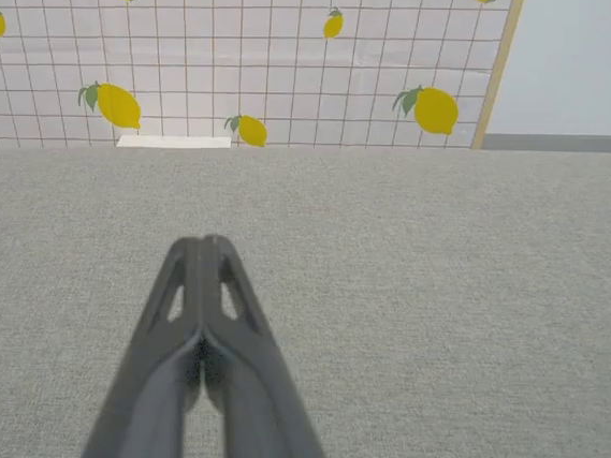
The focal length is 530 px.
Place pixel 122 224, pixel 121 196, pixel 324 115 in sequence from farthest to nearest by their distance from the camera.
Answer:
1. pixel 324 115
2. pixel 121 196
3. pixel 122 224

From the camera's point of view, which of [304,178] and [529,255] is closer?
[529,255]

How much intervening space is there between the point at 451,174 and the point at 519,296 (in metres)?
0.16

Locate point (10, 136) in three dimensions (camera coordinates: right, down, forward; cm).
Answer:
(-56.9, -18.2, 92.5)

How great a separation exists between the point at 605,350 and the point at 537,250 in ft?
0.27

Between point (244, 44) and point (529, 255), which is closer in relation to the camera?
point (529, 255)

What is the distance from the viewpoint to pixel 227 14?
0.86 metres

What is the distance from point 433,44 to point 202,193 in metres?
0.68

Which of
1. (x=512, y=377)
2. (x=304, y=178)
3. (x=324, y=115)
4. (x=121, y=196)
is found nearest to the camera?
(x=512, y=377)

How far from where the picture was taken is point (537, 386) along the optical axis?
0.28 metres

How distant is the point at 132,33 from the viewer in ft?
2.80

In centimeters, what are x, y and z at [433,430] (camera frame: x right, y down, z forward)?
(5.6, 9.0, 25.3)

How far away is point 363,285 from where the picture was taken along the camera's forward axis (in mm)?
324

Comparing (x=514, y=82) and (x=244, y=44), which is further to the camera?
(x=514, y=82)

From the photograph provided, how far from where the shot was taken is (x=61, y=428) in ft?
0.74

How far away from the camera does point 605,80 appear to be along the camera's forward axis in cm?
121.3

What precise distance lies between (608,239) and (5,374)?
38.4cm

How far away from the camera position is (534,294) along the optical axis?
335 mm

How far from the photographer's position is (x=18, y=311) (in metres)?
0.28

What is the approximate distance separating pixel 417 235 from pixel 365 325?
98 millimetres

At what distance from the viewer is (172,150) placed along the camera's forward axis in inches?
18.30

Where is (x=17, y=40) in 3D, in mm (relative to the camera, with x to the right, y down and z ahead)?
(-497, -335, 827)

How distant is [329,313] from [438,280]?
0.07 meters
